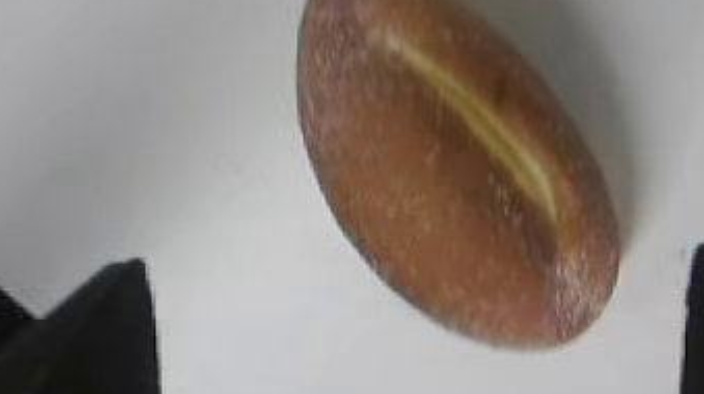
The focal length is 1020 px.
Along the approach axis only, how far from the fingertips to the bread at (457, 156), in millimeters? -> 112 mm.
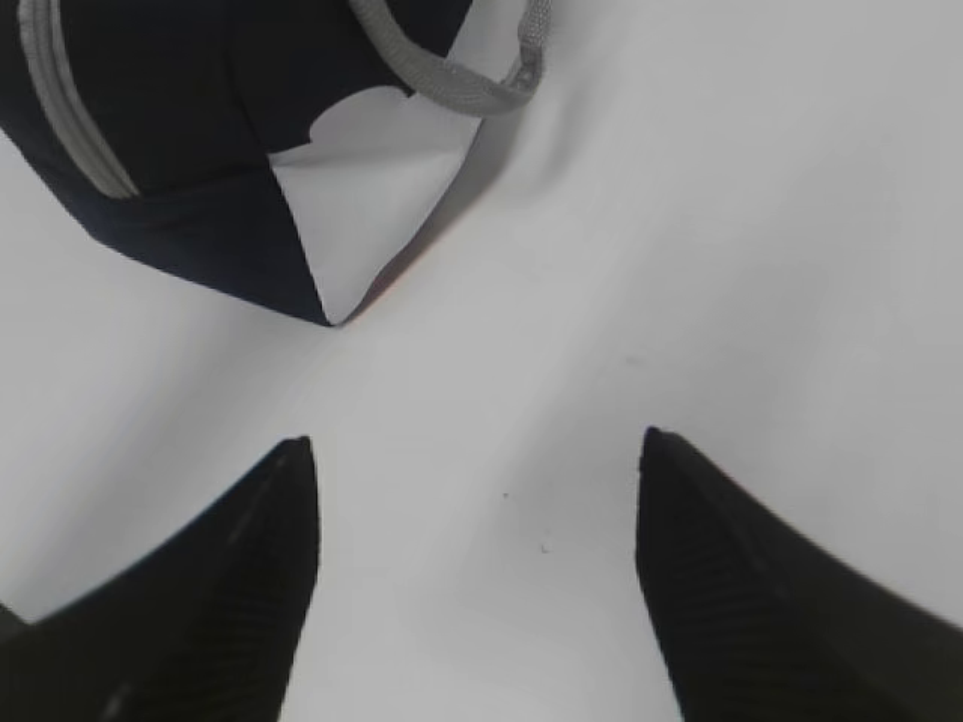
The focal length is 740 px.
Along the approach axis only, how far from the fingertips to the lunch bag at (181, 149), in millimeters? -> 162 mm.
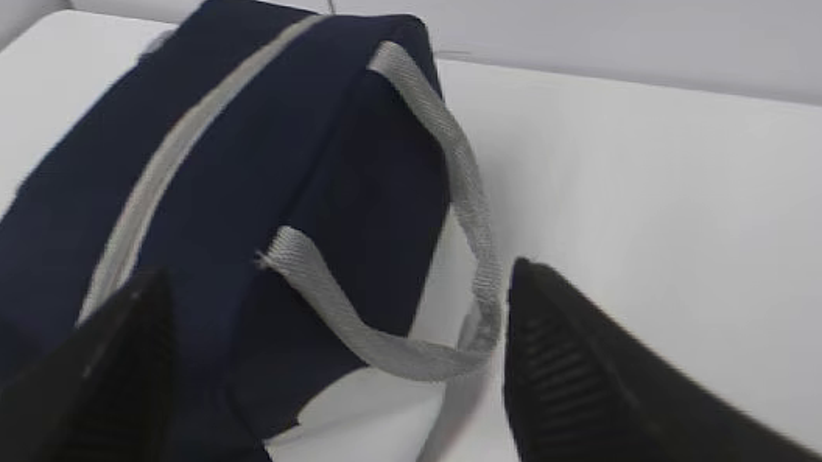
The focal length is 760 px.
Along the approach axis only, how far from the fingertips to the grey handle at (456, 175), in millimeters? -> 226 mm.
